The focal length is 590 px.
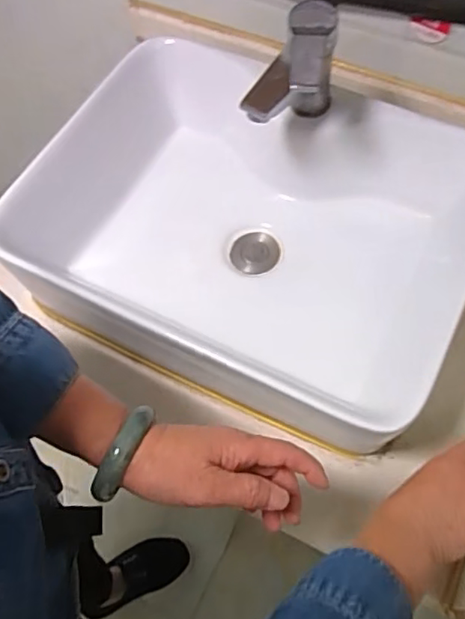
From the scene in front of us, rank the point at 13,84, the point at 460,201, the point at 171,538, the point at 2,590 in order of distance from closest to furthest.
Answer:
the point at 2,590
the point at 460,201
the point at 171,538
the point at 13,84

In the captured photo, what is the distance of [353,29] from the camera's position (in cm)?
76.5

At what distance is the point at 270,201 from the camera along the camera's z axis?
749 mm

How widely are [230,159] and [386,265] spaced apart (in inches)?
9.70

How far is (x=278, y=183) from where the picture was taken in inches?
29.28

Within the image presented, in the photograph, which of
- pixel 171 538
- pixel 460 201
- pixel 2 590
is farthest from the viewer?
pixel 171 538

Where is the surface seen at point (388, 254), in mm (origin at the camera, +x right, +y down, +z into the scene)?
(186, -66, 694)

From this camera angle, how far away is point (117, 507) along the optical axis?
1.328 m

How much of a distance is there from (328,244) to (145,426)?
39.8 cm

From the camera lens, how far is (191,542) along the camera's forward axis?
130.1cm

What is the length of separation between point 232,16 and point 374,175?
32.9cm

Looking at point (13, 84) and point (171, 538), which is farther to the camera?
point (13, 84)

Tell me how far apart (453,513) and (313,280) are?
312mm

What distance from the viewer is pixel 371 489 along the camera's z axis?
0.599 m

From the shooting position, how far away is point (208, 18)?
848 millimetres

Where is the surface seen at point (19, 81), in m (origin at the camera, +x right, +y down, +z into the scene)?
(-0.545, -0.584, 1.494)

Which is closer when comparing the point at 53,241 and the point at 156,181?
the point at 53,241

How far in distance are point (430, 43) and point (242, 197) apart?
30.7 cm

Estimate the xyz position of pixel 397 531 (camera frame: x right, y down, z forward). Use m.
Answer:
(0.135, 0.181, 0.481)

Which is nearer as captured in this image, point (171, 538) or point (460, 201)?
point (460, 201)

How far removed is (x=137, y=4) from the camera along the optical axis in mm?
887

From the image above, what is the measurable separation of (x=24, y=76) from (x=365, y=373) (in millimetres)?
1267

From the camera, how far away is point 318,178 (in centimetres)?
72.7
